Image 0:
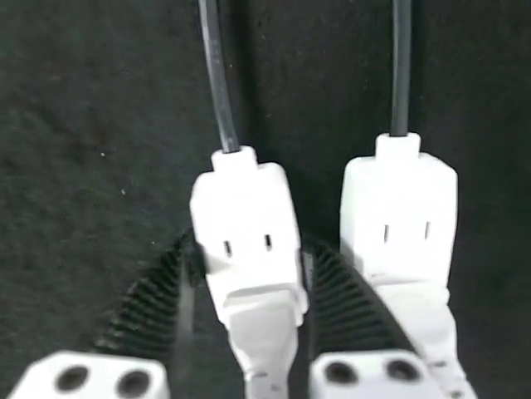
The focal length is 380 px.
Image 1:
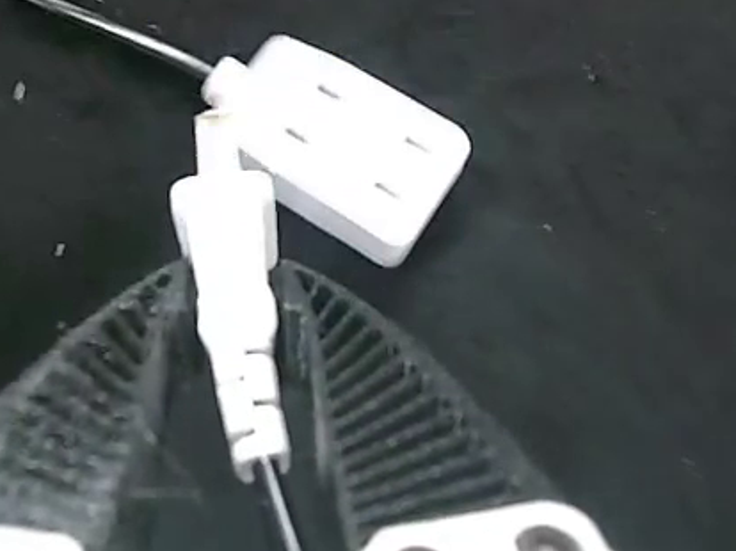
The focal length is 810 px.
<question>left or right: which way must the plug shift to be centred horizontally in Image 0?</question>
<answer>left</answer>
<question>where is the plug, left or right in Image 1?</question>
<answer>left</answer>
